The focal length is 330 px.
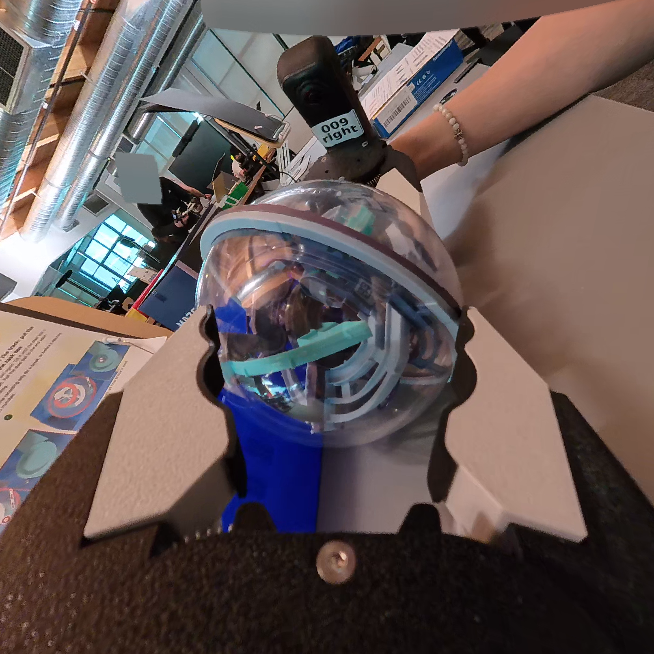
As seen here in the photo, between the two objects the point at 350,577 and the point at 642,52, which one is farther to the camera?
the point at 642,52

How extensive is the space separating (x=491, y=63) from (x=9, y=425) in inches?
57.63

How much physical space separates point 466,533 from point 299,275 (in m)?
0.105

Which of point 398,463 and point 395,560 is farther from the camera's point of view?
point 398,463

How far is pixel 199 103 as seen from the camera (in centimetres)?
121.4

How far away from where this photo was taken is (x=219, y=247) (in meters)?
0.157

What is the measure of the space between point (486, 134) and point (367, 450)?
1.033ft

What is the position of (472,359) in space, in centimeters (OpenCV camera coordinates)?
(4.4, 1.0, 9.7)

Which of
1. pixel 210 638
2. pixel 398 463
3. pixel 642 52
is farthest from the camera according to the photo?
pixel 642 52

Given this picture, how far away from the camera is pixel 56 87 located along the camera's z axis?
4.155 meters

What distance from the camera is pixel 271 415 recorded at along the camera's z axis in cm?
16.2

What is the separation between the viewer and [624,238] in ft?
0.618

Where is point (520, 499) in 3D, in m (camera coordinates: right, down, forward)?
(0.037, 0.033, 0.060)

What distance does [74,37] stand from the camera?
12.831 ft

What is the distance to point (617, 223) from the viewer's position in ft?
0.648

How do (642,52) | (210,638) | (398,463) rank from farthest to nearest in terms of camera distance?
1. (642,52)
2. (398,463)
3. (210,638)

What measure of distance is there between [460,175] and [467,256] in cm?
14.8

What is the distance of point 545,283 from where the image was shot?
0.210 meters

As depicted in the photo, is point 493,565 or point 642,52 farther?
point 642,52

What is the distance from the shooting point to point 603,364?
0.519 feet

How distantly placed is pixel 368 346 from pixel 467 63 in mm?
721

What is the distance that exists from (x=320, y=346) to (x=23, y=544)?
98mm

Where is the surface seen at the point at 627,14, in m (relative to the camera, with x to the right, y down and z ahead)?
(0.237, -0.244, 0.256)
